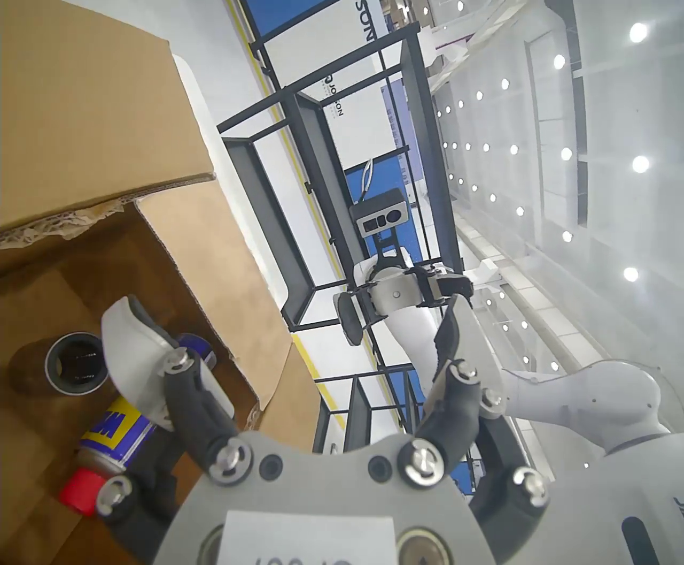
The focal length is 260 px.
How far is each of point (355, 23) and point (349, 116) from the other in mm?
750

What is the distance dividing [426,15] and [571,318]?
5.43 metres

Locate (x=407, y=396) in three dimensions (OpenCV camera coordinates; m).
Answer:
(0.461, 0.625, 1.448)

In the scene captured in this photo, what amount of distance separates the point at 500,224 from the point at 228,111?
18.454 feet

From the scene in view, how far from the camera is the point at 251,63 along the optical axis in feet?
7.59

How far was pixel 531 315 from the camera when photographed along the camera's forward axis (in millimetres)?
4584

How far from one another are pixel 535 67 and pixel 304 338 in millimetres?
5219

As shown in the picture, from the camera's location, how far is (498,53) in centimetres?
386.6

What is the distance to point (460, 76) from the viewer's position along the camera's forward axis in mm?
4644

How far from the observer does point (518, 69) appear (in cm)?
370.5

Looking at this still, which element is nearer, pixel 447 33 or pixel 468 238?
pixel 447 33

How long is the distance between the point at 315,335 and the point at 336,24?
283.0 cm

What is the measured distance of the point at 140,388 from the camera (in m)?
0.08

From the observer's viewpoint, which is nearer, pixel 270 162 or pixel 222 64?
pixel 222 64

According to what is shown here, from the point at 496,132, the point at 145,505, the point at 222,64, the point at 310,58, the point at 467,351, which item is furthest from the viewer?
the point at 496,132

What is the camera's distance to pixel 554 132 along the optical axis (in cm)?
365.9

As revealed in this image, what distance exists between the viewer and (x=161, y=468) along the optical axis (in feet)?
0.25

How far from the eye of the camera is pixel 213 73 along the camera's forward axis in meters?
1.72

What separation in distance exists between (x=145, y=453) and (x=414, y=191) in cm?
300.2

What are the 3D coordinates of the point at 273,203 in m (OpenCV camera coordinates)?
(-0.255, -0.398, 1.214)

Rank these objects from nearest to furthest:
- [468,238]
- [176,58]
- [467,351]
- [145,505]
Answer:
[145,505] → [467,351] → [176,58] → [468,238]

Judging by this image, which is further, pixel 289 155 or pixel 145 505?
pixel 289 155

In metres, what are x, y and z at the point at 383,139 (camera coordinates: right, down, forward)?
(0.566, -1.477, 2.520)
